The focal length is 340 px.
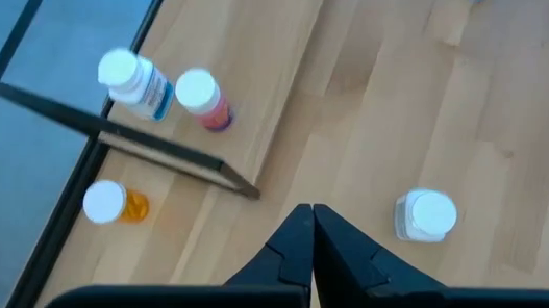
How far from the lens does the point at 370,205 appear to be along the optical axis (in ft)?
1.284

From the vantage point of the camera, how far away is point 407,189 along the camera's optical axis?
1.285 feet

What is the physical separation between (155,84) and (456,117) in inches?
13.87

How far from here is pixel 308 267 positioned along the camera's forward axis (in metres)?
0.066

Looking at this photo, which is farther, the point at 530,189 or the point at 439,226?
the point at 530,189

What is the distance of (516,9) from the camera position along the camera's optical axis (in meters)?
0.439

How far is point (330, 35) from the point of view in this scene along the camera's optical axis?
45.4cm

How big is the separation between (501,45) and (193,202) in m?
0.438

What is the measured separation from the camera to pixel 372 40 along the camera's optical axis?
0.447 m

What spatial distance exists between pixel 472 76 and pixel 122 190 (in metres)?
0.439

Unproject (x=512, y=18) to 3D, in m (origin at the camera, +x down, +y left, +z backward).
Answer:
(-0.177, -0.310, -0.436)

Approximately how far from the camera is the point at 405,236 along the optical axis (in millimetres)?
340

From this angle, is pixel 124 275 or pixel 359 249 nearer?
pixel 359 249

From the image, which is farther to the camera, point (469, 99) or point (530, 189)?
point (469, 99)

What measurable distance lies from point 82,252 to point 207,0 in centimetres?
35.3

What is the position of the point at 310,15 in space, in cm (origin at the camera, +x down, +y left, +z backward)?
(-16.7, -4.4, -40.9)

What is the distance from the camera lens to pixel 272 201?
0.404m
